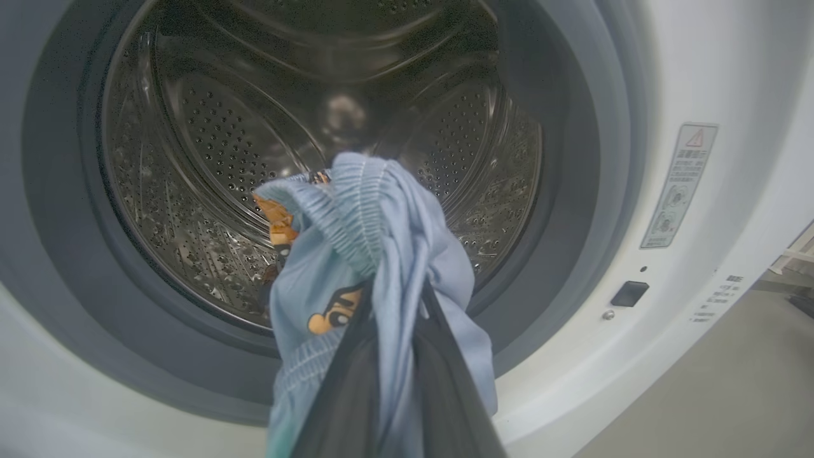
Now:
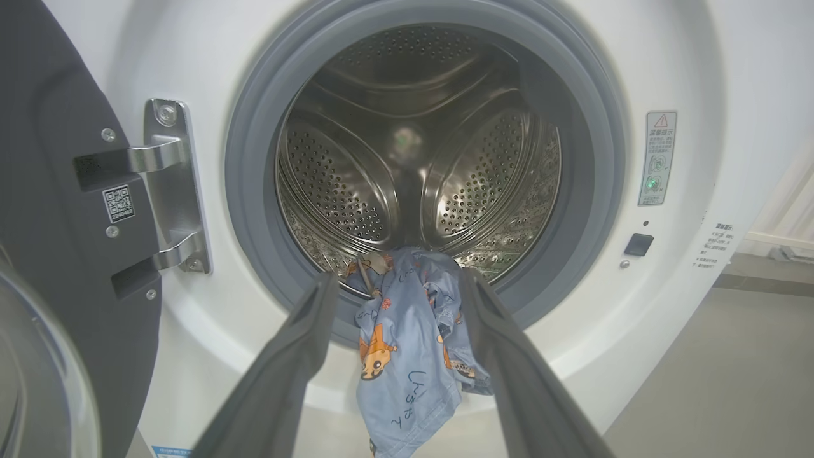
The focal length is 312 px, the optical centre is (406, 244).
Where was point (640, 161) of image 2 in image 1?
[657, 192]
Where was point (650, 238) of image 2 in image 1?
[644, 286]
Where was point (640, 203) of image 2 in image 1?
[642, 245]
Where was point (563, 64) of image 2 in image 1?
[580, 29]
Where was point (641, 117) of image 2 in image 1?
[672, 131]
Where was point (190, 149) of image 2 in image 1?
out of view
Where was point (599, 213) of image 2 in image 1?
[591, 258]
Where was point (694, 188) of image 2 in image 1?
[713, 231]
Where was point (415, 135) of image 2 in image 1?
[356, 106]
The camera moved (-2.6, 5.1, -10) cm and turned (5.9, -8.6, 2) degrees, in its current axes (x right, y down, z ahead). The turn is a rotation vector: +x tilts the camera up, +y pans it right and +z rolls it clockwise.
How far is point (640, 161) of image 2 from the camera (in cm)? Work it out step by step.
In image 1: (657, 192)
Lens distortion: small
Corrected for the turn = (657, 192) rotated by (-5.9, 8.6, -2) degrees = (739, 209)
Shift in x = 739 - 640 = 99 px
Pixels from centre = 739 - 406 = 333 px
Depth = (focal length · move right - pixels from centre · move ahead) / shift = (312 · (-2.6) - 333 · (-10)) / 99 = (-811.2 - (-3330)) / 99 = 2518.8 / 99 = 25.4 cm
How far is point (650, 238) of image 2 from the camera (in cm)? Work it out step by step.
In image 1: (644, 286)
Lens distortion: small
Corrected for the turn = (644, 286) rotated by (-5.9, 8.6, -2) degrees = (737, 317)
Shift in x = 737 - 650 = 87 px
Pixels from centre = 737 - 406 = 331 px
Depth = (focal length · move right - pixels from centre · move ahead) / shift = (312 · (-2.6) - 331 · (-10)) / 87 = (-811.2 - (-3310)) / 87 = 2498.8 / 87 = 28.7 cm
